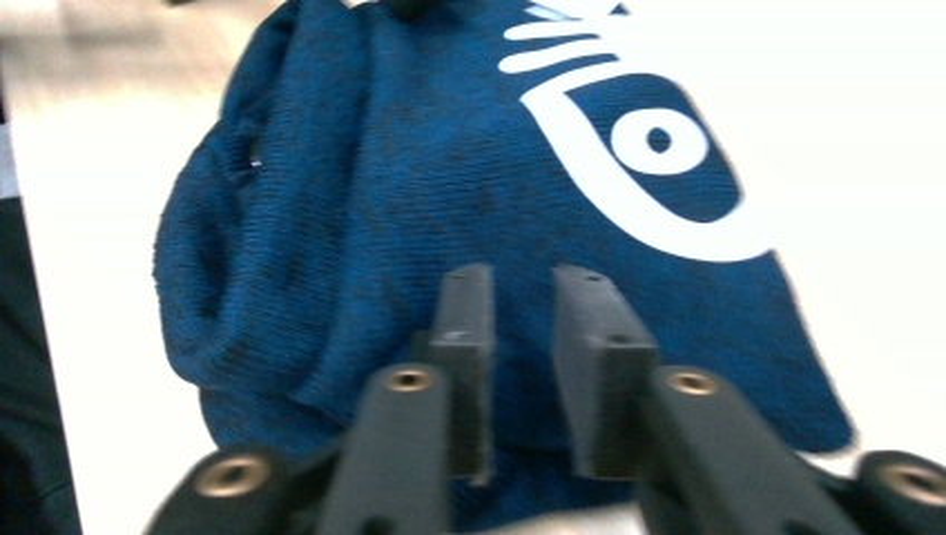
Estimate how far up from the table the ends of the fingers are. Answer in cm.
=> 4.2 centimetres
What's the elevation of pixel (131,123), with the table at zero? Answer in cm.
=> 0.0 centimetres
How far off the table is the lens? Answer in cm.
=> 13.9 centimetres
